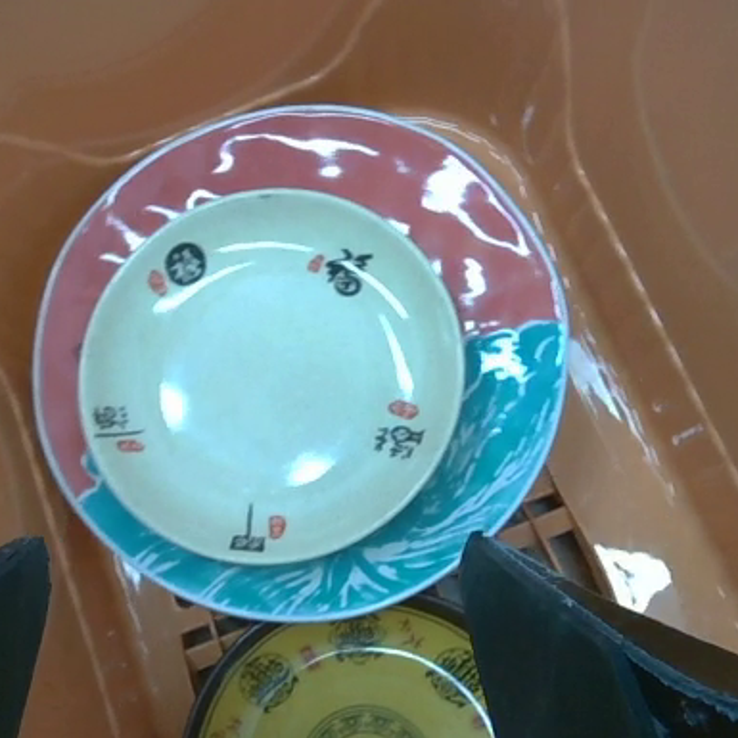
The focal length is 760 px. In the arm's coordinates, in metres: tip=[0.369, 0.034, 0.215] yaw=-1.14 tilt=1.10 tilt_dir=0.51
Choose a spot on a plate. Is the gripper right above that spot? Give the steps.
Plate: at (275, 355)
Where the gripper would land: (310, 588)
Error right in the image ~ -0.014 m
Error up in the image ~ 0.094 m
Image right, in the arm's axes = (cos(yaw), sin(yaw)) = (cos(-1.14), sin(-1.14)) = (0.418, -0.909)
Image up, in the arm's axes = (-sin(yaw), cos(yaw)) = (0.909, 0.418)
Move = error right * image right + error up * image up = -0.014 * (0.418, -0.909) + 0.094 * (0.909, 0.418) = (0.080, 0.052) m
Goal = tip + move = (0.369, 0.034) + (0.080, 0.052) = (0.449, 0.086) m
Length of the move = sqrt(0.080**2 + 0.052**2) = 0.095 m
Lined up (within 0.02 m)? 0.095 >= 0.02, so no
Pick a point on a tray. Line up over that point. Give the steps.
Tray: at (668, 133)
Where the gripper would land: (310, 588)
Error right in the image ~ 0.122 m
Error up in the image ~ 0.140 m
Image right, in the arm's axes = (cos(yaw), sin(yaw)) = (cos(-1.14), sin(-1.14)) = (0.418, -0.909)
Image up, in the arm's axes = (-sin(yaw), cos(yaw)) = (0.909, 0.418)
Move = error right * image right + error up * image up = 0.122 * (0.418, -0.909) + 0.140 * (0.909, 0.418) = (0.178, -0.052) m
Goal = tip + move = (0.369, 0.034) + (0.178, -0.052) = (0.547, -0.018) m
Length of the move = sqrt(0.178**2 + (-0.052)**2) = 0.185 m
Lined up before the move (within 0.02 m)? 0.185 >= 0.02, so no
